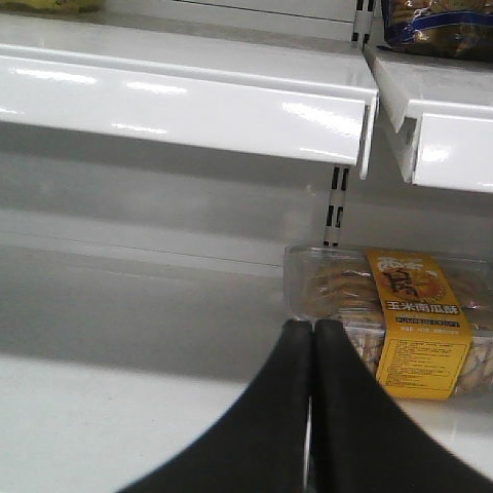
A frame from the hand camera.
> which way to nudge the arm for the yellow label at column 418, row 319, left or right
right
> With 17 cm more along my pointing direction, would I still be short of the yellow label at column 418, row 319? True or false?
true
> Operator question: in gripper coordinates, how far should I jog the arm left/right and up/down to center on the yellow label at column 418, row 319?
9.1 cm right, then 15.6 cm down
